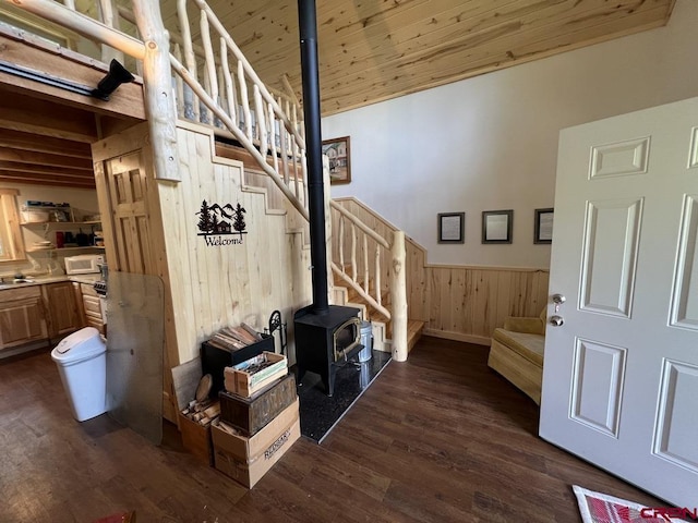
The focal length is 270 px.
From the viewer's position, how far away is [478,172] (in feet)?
10.6

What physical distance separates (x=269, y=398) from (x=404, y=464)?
956 millimetres

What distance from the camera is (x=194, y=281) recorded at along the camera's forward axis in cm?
197

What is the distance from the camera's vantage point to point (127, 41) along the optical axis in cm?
151

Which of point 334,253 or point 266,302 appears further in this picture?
point 334,253

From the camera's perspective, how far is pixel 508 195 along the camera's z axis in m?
3.12

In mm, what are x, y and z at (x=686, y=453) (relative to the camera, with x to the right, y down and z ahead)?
(1714, 977, 1354)

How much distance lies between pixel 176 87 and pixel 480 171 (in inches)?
126

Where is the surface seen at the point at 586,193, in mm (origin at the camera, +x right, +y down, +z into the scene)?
(1368, -393, 1538)

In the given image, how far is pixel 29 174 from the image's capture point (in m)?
3.42

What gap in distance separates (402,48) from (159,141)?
272 centimetres

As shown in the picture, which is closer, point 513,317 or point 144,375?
point 144,375

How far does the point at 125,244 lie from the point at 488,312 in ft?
12.5

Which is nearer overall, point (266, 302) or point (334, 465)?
point (334, 465)

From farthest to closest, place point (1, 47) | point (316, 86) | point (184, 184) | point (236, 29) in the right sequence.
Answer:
point (236, 29), point (316, 86), point (184, 184), point (1, 47)

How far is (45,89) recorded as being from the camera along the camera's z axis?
134cm

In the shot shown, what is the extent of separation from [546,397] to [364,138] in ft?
11.9

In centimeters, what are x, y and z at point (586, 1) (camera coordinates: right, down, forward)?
(203, -223, 229)

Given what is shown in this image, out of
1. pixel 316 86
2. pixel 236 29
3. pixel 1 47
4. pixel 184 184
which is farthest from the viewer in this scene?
pixel 236 29

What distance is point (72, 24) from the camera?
1305 millimetres

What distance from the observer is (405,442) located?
1872 mm

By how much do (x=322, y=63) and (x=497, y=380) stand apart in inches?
160

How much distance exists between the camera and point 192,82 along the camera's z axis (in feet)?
6.24
